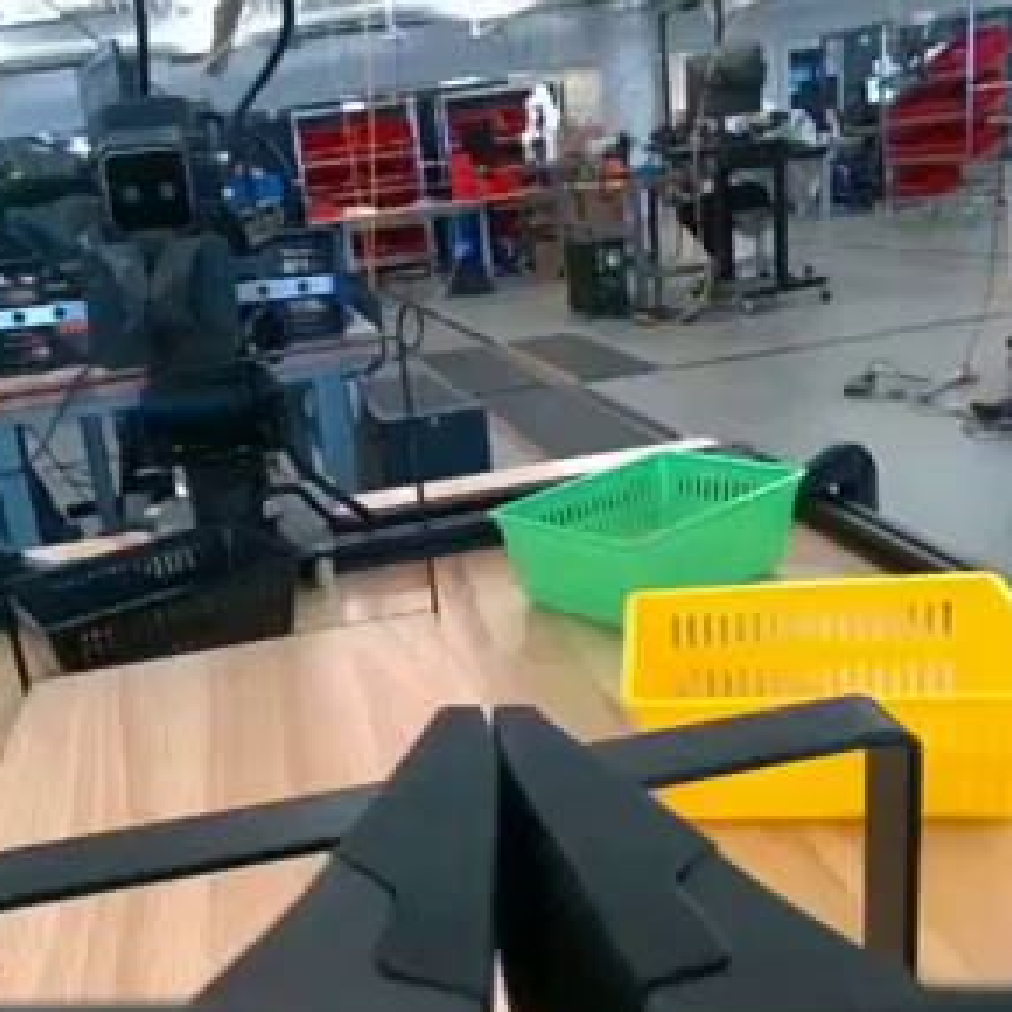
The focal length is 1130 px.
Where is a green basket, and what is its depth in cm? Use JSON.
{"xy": [702, 541], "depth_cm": 61.8}
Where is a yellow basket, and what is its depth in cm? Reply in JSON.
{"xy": [929, 642], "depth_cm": 47.5}
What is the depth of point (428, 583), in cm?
73.1
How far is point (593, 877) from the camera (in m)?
0.073
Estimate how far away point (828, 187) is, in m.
4.458
